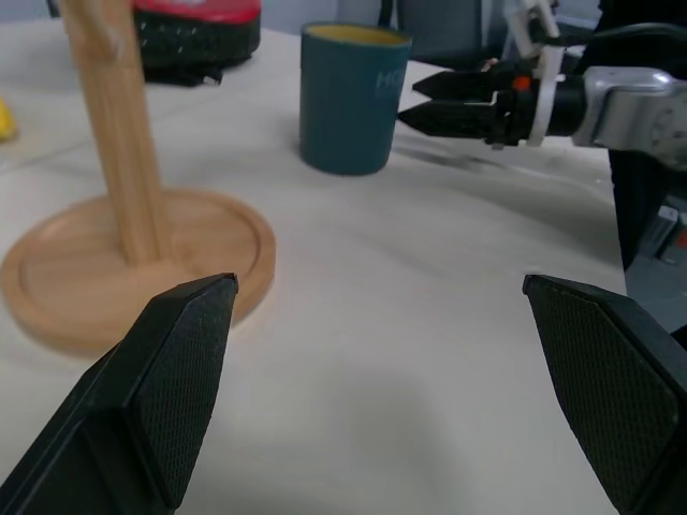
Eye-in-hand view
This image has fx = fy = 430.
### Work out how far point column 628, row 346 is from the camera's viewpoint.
Along the camera's viewing axis, point column 628, row 346 is 6.6 cm out.

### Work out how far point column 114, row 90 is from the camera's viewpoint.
Along the camera's viewing axis, point column 114, row 90 is 15.9 cm out.

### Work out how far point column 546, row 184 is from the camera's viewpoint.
Along the camera's viewing axis, point column 546, row 184 is 36.4 cm out.

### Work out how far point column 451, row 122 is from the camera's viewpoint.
Along the camera's viewing axis, point column 451, row 122 is 33.6 cm out.

